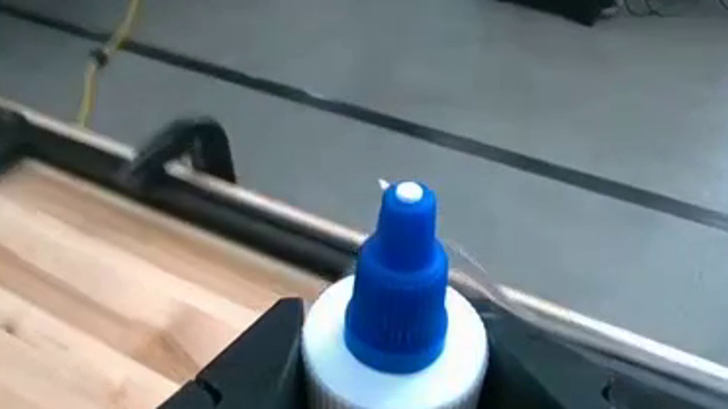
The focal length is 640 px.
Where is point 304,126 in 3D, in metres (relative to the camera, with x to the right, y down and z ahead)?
(-0.195, -0.252, 2.050)

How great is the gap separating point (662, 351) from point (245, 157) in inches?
66.69

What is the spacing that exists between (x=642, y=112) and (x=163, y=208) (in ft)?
6.761

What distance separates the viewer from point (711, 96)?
223.1 cm

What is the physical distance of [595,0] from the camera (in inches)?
102.31

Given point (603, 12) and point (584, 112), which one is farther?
point (603, 12)

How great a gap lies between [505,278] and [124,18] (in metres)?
1.960

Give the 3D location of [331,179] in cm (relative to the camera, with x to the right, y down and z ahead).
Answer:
(-9.7, -7.4, 185.7)

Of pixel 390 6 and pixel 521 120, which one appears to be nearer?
pixel 521 120

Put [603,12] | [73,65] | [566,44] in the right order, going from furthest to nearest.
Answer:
[603,12], [566,44], [73,65]

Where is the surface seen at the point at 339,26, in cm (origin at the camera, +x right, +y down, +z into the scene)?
(-10.3, -72.2, 258.7)

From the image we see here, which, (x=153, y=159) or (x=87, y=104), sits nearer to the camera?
(x=153, y=159)

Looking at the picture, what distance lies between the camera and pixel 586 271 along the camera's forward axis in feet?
5.293

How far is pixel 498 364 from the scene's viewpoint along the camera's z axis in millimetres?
85

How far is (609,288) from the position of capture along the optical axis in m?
1.571

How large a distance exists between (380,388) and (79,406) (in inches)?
10.68

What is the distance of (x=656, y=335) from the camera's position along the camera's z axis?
146.8cm

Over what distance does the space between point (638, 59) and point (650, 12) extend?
1.461 ft

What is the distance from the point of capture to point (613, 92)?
224.4 centimetres

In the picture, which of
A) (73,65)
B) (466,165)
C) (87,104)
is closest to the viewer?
(466,165)

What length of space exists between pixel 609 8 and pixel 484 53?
69.8 centimetres

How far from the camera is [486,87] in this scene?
225.3 cm

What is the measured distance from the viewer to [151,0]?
9.049 ft
